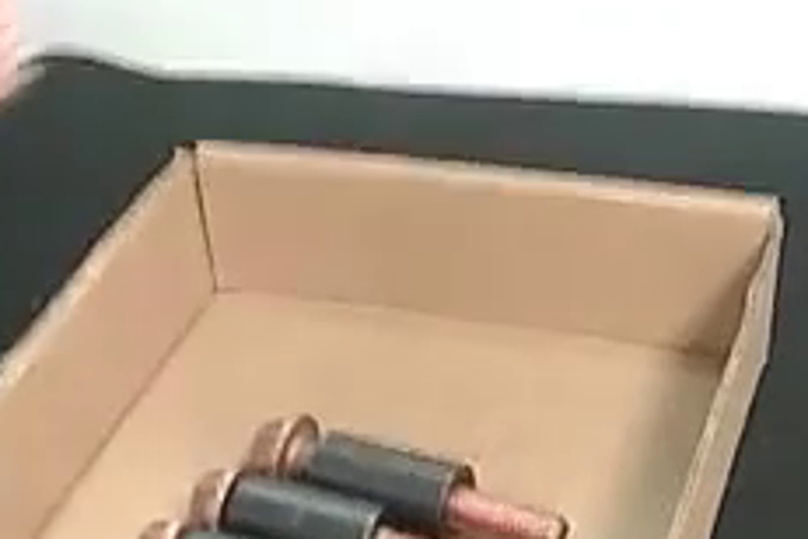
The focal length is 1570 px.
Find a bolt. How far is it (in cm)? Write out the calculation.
Position in the image: (424, 491)
Edges: (254, 441), (566, 535)
Size in the image = sqrt((566 - 254)^2 + (535 - 441)^2) = 326 px
Real size: about 7.5 cm
Distance = focal length * real size / size in the image = 1570 * 7.5 / 326 = 36.1 cm
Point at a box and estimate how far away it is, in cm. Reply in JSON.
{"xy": [564, 334], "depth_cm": 40.2}
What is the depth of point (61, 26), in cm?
54.4
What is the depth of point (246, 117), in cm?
51.3
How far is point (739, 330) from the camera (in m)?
0.346
